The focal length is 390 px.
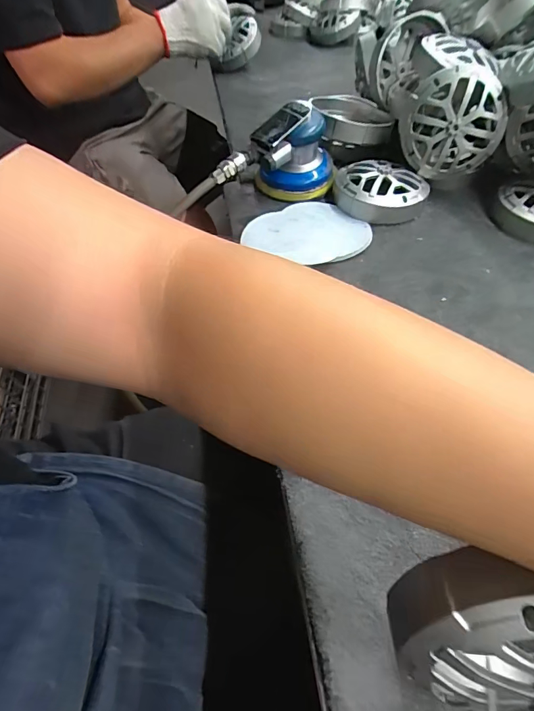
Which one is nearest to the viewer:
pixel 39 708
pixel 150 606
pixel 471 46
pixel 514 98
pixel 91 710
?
pixel 39 708

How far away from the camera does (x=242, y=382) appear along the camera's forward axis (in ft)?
0.554

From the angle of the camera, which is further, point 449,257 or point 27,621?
point 449,257

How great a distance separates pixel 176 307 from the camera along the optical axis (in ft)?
0.539

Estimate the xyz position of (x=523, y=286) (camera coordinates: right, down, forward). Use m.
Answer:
(0.278, -0.075, 0.426)

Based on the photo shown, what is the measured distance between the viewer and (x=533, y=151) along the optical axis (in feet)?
1.555

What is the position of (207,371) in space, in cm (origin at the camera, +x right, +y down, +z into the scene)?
(-2.6, 0.7, 17.2)

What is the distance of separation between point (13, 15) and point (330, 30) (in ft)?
2.239

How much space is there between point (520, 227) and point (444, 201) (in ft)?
0.326

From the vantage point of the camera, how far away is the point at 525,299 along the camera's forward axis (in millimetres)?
413

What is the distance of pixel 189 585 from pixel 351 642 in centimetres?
17.6

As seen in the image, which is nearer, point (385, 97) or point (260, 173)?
point (260, 173)

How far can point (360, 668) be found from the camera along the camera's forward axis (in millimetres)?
226

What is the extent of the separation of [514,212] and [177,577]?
21.19 inches

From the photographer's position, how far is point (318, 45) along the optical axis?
3.236 ft

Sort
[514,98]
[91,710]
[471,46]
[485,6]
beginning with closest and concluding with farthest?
[91,710] < [514,98] < [471,46] < [485,6]

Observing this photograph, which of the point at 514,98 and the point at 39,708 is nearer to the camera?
the point at 39,708

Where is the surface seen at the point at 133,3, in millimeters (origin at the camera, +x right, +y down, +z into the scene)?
(-265, -700, 788)

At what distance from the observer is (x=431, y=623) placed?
162 mm

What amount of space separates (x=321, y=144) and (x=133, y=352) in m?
0.513

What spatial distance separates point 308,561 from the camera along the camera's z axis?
0.856 ft

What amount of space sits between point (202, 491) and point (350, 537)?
189mm

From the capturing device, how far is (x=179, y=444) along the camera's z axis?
1.414 ft
